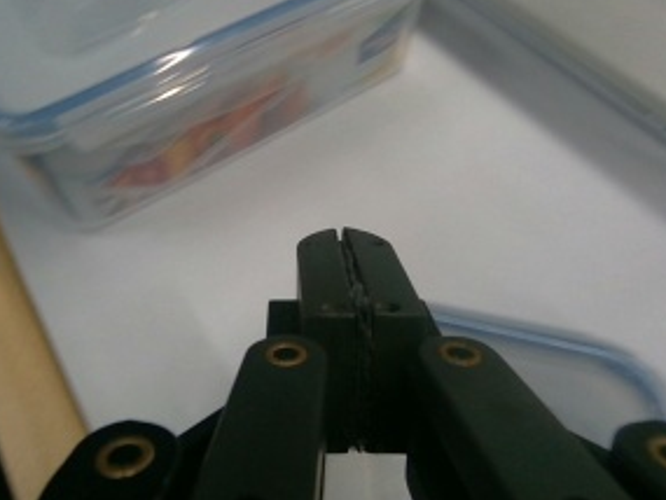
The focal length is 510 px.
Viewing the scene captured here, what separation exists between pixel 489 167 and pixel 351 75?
0.075 metres

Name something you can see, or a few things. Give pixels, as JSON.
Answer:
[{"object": "flat clear lid", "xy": [562, 367]}]

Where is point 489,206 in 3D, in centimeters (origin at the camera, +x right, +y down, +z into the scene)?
(6.7, -1.9, 22.3)

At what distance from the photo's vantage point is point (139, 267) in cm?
19.7

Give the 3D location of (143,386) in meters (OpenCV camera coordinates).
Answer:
(-0.067, 0.048, 0.174)

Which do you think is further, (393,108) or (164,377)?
(393,108)

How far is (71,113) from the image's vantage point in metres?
0.148

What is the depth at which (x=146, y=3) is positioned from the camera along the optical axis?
6.87 inches

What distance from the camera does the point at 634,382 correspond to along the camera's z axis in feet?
0.615

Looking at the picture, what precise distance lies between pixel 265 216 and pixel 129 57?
0.266 ft

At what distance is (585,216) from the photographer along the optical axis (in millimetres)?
223

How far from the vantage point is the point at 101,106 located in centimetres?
15.3

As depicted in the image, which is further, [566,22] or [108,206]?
[566,22]

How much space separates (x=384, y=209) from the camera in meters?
0.219

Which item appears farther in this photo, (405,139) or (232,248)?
(405,139)

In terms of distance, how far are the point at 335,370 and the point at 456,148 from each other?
182 mm

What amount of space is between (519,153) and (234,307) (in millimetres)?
148

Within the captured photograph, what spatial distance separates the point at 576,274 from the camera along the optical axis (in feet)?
0.684
